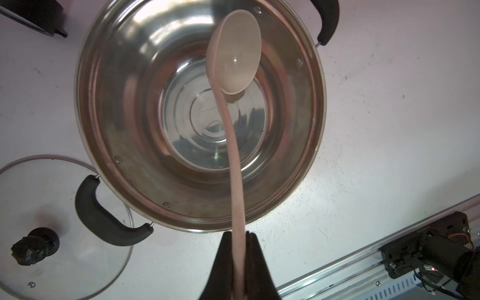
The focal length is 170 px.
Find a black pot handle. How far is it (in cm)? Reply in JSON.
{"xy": [97, 219], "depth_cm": 17.1}
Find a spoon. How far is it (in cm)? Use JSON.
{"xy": [234, 50], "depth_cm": 22.0}
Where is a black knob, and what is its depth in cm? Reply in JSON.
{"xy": [42, 244], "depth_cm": 24.7}
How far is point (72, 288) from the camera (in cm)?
30.0
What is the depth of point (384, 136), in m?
0.340
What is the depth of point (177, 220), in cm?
19.2
